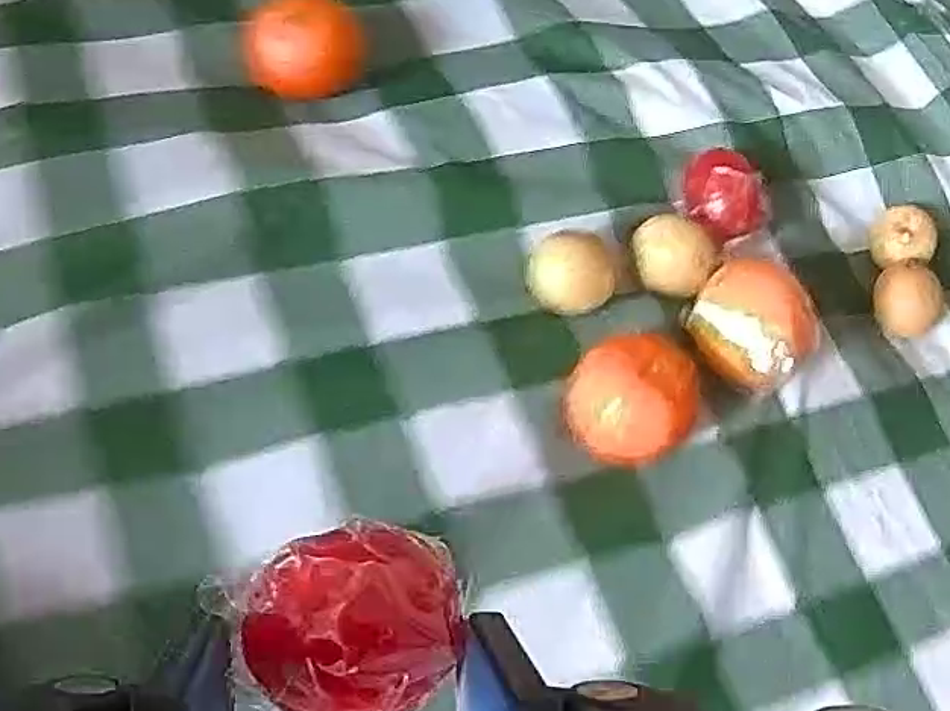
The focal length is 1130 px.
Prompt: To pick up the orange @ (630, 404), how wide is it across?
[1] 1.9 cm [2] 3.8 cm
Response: [2] 3.8 cm

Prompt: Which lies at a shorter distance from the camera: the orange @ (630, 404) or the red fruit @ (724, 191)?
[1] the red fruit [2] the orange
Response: [2] the orange

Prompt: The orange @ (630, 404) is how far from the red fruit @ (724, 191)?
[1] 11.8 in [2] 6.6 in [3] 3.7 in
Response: [3] 3.7 in

